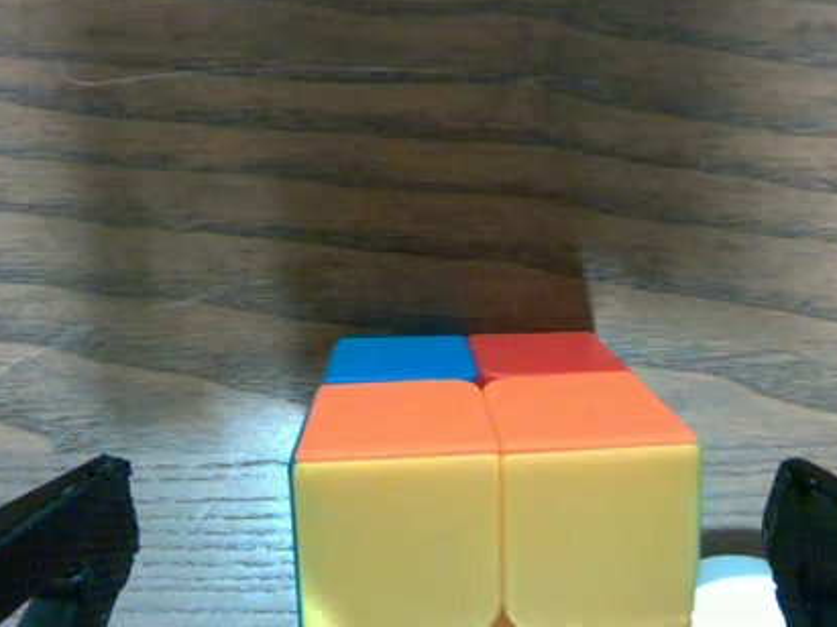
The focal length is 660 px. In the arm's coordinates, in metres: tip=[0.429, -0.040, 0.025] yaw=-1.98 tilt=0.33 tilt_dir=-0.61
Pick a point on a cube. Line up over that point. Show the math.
Cube: at (493, 485)
Where the gripper would land: (436, 495)
Gap right in the image ≈ 0.005 m
Gap up in the image ≈ 0.010 m
Image right, in the arm's axes = (cos(yaw), sin(yaw)) = (cos(-1.98), sin(-1.98)) = (-0.398, -0.917)
Image up, in the arm's axes = (-sin(yaw), cos(yaw)) = (0.917, -0.398)
Move = gap right × image right + gap up × image up = 0.005 × (-0.398, -0.917) + 0.010 × (0.917, -0.398) = (0.007, -0.009) m
New position = tip + move = (0.429, -0.040) + (0.007, -0.009) = (0.436, -0.049) m
Length of the move = √(0.007² + (-0.009)²) = 0.011 m
Lined up before moving (within 0.02 m)? 0.011 < 0.02, so yes
